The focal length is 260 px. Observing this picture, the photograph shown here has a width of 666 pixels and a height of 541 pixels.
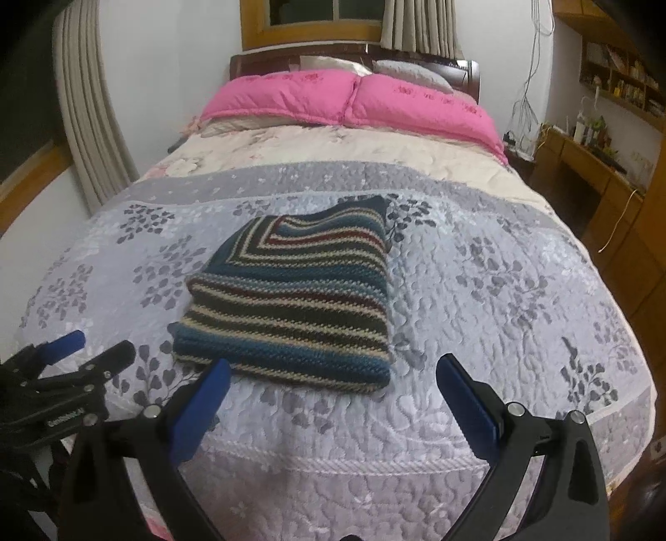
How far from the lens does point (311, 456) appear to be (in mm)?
221

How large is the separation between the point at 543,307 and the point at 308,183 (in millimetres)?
550

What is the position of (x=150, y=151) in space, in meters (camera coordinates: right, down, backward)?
(-1.221, -0.868, -1.201)

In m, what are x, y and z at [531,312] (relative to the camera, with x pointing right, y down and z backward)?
(0.317, 0.048, -0.315)

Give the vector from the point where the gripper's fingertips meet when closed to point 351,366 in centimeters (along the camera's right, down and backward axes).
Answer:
(1.7, 4.6, -11.1)

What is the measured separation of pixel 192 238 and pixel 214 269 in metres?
0.21

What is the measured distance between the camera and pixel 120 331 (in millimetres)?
303

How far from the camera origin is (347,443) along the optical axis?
0.23 m

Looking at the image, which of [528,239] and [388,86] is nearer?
[528,239]

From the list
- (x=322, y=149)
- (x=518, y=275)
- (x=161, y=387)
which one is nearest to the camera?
(x=161, y=387)

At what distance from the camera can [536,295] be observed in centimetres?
33.9

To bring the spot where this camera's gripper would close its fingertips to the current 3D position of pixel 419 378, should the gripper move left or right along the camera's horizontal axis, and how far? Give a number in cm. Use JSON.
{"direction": "right", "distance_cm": 9.8}

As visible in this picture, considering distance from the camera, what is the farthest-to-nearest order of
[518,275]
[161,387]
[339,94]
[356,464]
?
[339,94], [518,275], [161,387], [356,464]

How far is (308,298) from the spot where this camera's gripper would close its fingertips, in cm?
14.9

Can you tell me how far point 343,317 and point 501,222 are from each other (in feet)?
1.51

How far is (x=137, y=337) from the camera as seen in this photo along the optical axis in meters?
0.30

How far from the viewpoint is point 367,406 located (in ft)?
0.83

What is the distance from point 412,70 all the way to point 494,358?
140.9cm

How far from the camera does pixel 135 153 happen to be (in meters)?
1.06

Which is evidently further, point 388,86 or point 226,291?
point 388,86

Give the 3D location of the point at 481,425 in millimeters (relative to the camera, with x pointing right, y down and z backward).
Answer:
(50, 49, -66)

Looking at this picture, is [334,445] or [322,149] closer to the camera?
[334,445]

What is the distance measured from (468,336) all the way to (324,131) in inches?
33.58

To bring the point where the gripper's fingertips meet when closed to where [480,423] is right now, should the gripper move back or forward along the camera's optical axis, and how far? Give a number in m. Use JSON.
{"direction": "back", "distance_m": 0.063}

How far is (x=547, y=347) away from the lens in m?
0.27

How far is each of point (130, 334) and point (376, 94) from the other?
1080 millimetres

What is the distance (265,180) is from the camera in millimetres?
587
